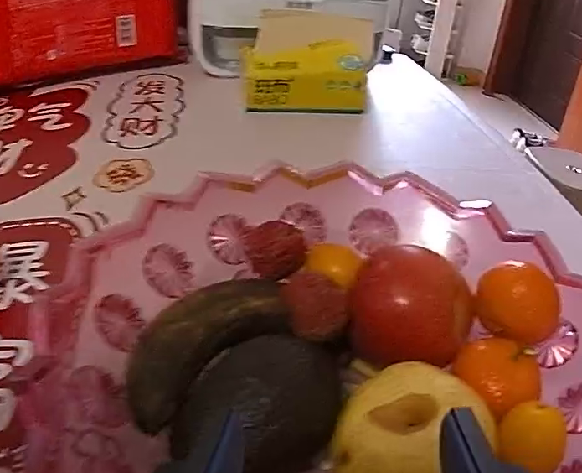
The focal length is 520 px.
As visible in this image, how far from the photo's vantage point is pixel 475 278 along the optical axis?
0.282 m

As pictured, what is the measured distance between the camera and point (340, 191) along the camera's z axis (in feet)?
1.008

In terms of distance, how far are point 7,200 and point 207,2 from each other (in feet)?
1.092

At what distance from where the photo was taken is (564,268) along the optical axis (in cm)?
25.2

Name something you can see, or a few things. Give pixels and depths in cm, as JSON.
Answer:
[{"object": "avocado", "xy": [276, 406], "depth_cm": 18.9}, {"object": "apple", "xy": [410, 305], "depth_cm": 22.8}]

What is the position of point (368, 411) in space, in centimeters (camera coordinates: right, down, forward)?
(3.0, 6.8, 18.9)

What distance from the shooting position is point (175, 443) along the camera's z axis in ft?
0.608

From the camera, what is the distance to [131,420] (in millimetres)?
189

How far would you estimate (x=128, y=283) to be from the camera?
23.9 centimetres

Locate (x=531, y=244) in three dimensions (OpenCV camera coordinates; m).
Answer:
(0.136, 0.003, 0.268)

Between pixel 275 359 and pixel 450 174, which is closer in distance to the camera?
pixel 275 359

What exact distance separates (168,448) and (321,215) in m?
0.165

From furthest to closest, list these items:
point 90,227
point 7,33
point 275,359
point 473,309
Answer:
point 7,33, point 90,227, point 473,309, point 275,359

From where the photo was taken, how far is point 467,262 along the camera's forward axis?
28.7cm

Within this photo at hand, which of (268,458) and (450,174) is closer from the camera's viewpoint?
(268,458)

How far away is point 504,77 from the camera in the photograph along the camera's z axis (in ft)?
10.138

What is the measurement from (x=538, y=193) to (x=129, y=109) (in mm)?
440

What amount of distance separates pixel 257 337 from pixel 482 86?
3386mm
